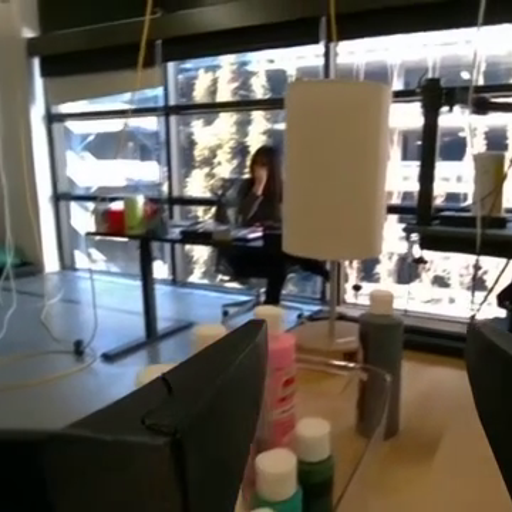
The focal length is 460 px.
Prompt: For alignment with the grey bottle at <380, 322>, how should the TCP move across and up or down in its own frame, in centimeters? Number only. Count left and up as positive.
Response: (-4.9, -17.2)

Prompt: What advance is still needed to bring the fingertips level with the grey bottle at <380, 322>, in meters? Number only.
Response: 0.339

